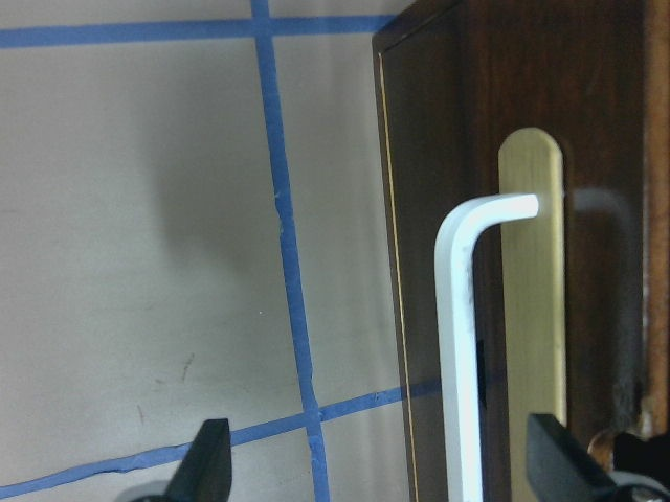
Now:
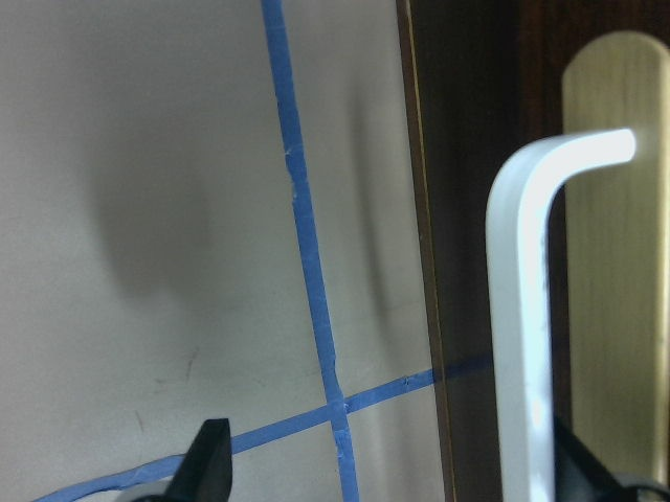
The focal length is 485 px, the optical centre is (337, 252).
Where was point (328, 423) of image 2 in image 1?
[303, 428]
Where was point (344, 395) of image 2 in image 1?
[319, 405]
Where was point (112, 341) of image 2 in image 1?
[122, 345]
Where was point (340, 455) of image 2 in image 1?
[314, 458]
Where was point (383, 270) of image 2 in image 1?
[357, 297]
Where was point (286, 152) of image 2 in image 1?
[275, 194]
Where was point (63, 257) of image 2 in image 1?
[87, 274]
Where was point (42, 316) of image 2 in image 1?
[67, 321]
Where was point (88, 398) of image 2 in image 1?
[100, 392]
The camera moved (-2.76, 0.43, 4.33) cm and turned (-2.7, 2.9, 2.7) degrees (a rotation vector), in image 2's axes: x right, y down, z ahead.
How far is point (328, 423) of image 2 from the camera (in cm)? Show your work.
Same point in image 1: (303, 428)
Lens distortion: small
Corrected for the turn = (303, 428) rotated by (2.7, -2.9, -2.7) degrees = (287, 405)
Disparity in x = 287 − 328 = -41 px
Pixels from centre = 287 − 337 = -50 px
Depth = (focal length × move right − pixels from centre × move ahead) ÷ disparity = (485 × (-2.76) − (-50) × 4.33) ÷ (-41) = (-1338.6 − (-216.5)) ÷ (-41) = -1122.1 ÷ (-41) = 27.4 cm
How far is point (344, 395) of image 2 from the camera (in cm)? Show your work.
Same point in image 1: (319, 405)
Lens distortion: small
Corrected for the turn = (319, 405) rotated by (2.7, -2.9, -2.7) degrees = (301, 382)
Disparity in x = 301 − 344 = -43 px
Pixels from centre = 301 − 337 = -36 px
Depth = (focal length × move right − pixels from centre × move ahead) ÷ disparity = (485 × (-2.76) − (-36) × 4.33) ÷ (-43) = (-1338.6 − (-155.88)) ÷ (-43) = -1182.72 ÷ (-43) = 27.5 cm
